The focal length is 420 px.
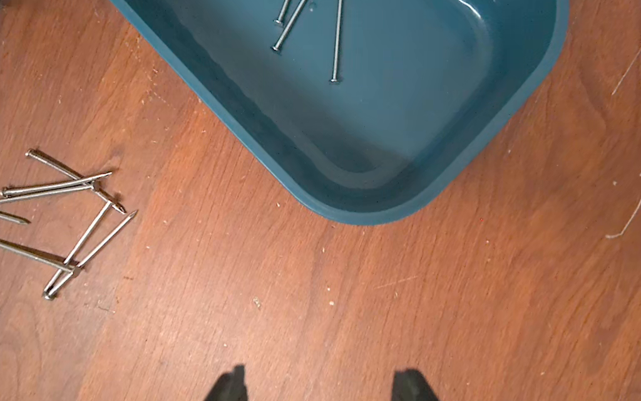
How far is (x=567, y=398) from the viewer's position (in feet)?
0.821

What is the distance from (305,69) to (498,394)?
212mm

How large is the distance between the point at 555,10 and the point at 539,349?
0.175 metres

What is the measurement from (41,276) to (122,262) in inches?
2.09

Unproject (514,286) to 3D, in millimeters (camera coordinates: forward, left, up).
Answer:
(250, -114, -46)

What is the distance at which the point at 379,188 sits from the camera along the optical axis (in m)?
0.245

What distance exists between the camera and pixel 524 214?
24.9 centimetres

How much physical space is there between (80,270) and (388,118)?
21.1 cm

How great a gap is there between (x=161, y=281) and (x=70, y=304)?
6.0 centimetres

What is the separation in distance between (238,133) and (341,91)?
8.3 cm

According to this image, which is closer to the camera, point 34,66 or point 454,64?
point 454,64

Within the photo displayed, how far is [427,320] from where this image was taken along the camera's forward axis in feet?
0.837

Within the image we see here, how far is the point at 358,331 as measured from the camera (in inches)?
10.20

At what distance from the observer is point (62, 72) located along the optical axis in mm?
270

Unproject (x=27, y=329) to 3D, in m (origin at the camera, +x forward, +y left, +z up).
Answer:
(0.276, 0.183, -0.074)

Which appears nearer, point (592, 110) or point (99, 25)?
point (592, 110)

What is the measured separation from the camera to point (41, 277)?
0.900ft

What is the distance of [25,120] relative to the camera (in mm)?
273

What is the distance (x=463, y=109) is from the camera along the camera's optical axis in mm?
242

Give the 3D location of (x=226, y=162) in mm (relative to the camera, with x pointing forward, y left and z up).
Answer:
(263, 58, 23)

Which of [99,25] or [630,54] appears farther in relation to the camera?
[99,25]
